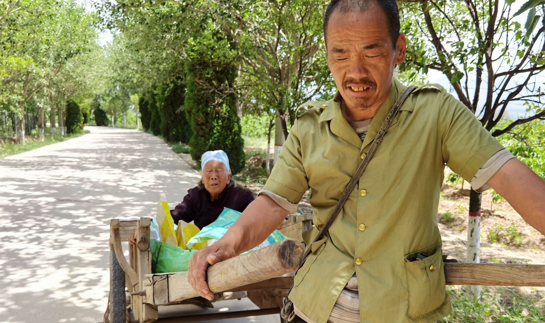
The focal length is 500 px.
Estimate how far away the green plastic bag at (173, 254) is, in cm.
353.1
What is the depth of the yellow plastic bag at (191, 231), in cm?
416.8
